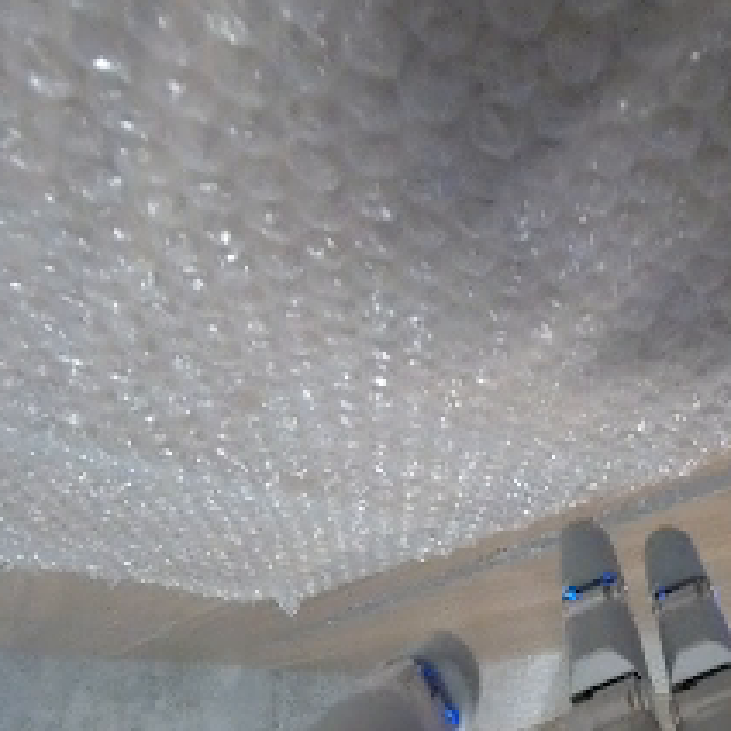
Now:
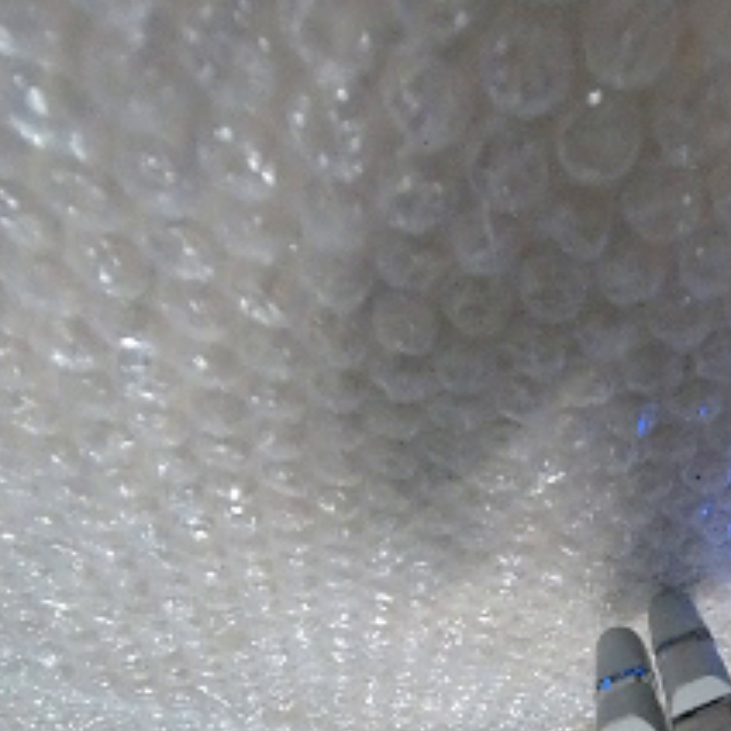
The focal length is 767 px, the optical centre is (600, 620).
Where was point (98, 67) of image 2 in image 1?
out of view
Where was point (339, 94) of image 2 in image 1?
out of view
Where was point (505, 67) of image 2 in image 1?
out of view
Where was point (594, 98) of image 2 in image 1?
out of view
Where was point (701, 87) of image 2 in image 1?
out of view
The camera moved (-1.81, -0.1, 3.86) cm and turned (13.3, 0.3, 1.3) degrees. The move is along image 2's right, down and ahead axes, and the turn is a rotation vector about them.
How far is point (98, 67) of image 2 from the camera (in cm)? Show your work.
Same point in image 1: out of view, so can't triangulate
Depth ≈ 7.3 cm
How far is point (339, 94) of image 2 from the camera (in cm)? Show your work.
Same point in image 1: out of view, so can't triangulate
Depth ≈ 7.5 cm
